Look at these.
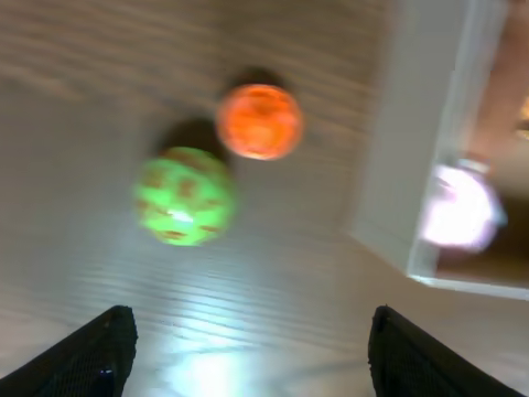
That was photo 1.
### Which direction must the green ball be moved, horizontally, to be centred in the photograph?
right

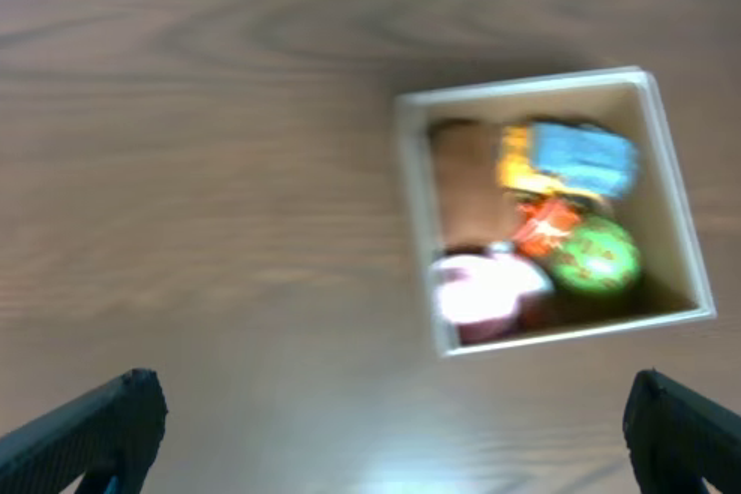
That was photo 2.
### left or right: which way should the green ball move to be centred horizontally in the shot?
left

